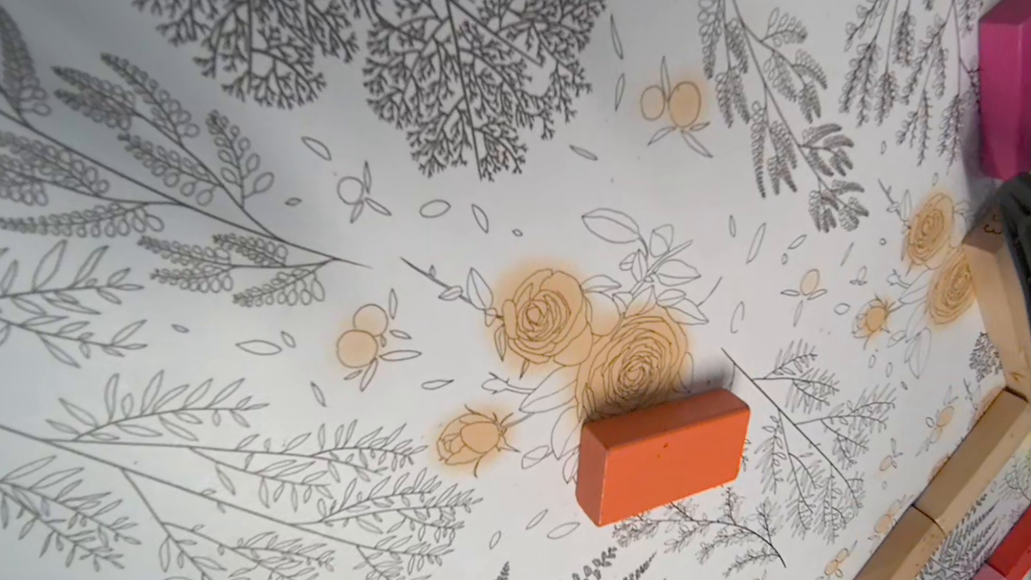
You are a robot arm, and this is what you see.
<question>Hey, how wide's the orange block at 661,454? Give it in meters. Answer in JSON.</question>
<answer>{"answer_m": 0.032}</answer>
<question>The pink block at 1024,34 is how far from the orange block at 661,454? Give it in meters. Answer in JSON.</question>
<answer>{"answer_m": 0.176}</answer>
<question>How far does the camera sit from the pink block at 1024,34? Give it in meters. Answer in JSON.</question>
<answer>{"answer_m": 0.212}</answer>
